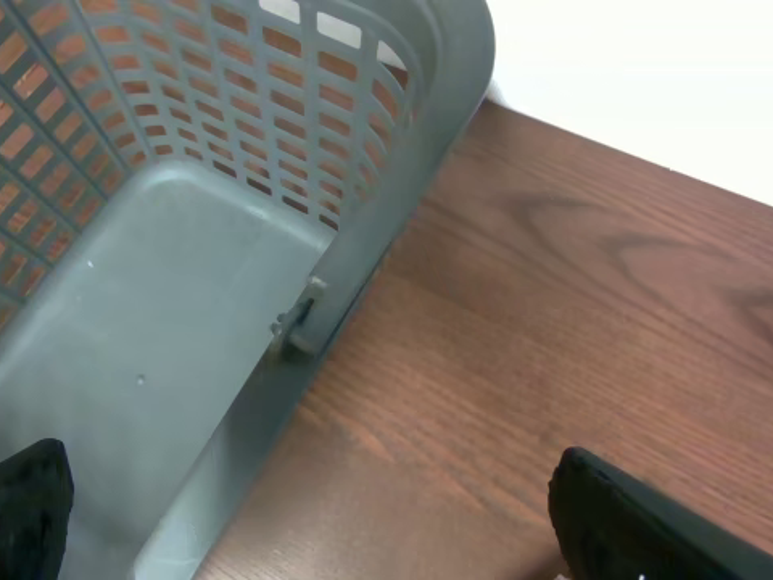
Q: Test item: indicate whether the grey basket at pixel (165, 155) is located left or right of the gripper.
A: Left.
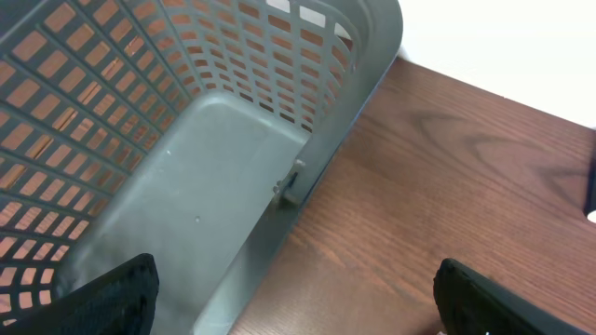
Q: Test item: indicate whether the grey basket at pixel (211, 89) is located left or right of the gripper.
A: Left.
